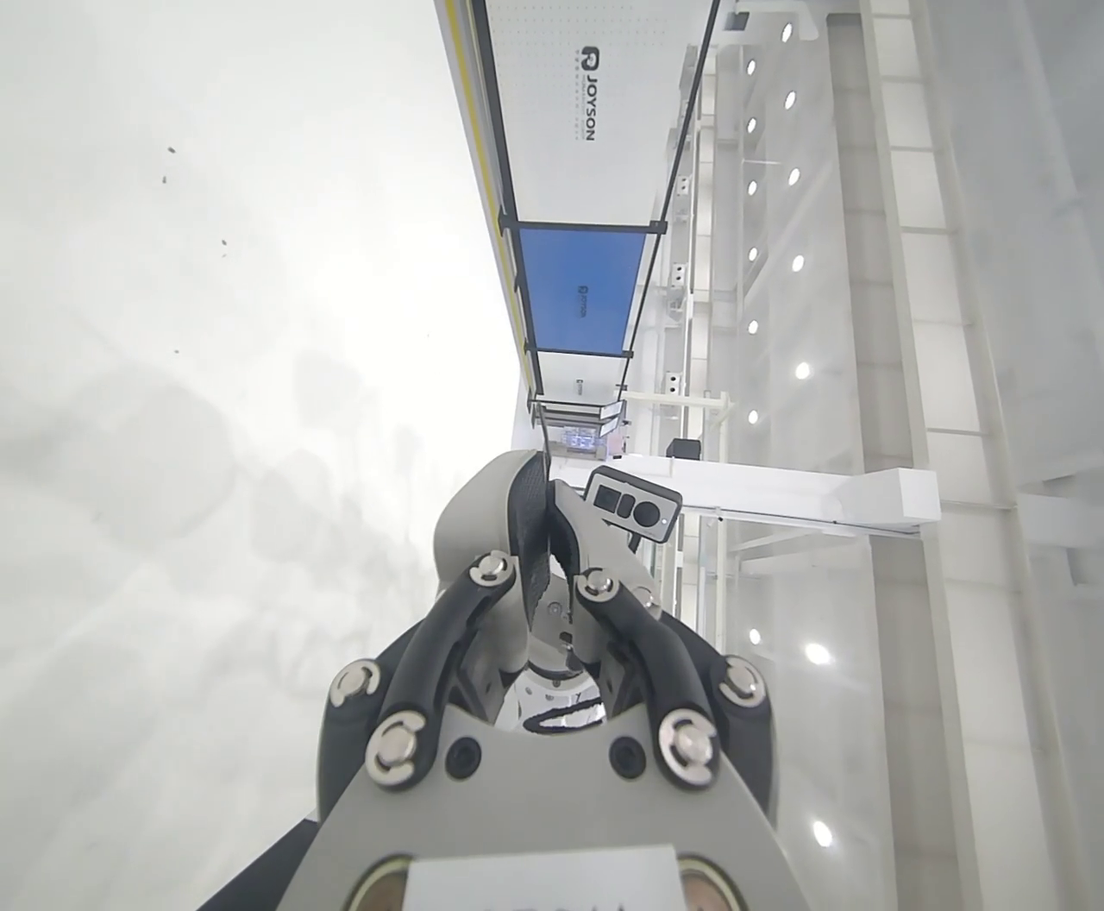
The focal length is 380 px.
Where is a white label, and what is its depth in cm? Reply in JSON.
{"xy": [623, 877], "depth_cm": 4.9}
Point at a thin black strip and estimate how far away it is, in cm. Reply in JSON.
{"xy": [699, 71], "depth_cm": 147.6}
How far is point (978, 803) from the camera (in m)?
2.792
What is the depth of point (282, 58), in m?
0.166
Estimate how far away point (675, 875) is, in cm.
4.9
